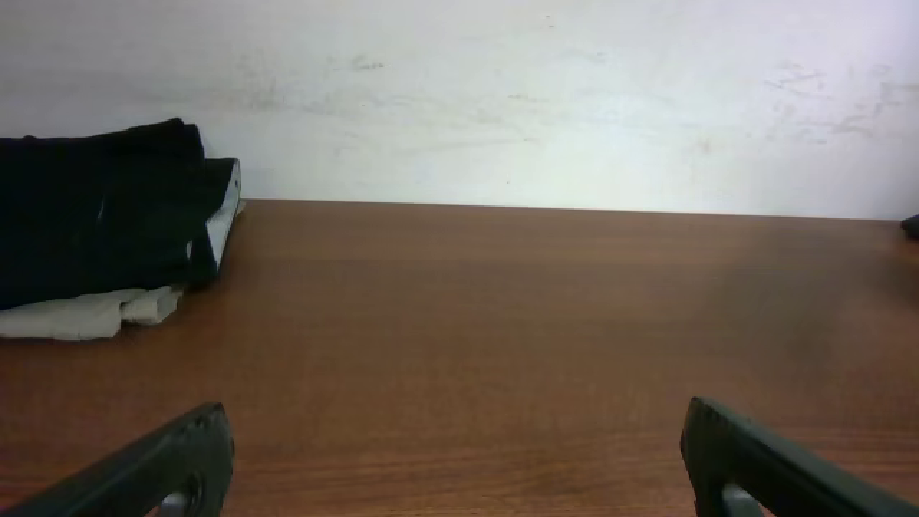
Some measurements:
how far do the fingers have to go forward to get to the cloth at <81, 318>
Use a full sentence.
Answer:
The remaining forward travel before the fingers are even with the cloth at <81, 318> is 0.216 meters.
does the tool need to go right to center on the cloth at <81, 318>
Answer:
No
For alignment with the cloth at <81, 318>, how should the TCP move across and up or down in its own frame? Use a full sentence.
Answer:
Aligning the claw with the cloth at <81, 318> in the gripper frame takes 0.282 meters left and 0.117 meters down.
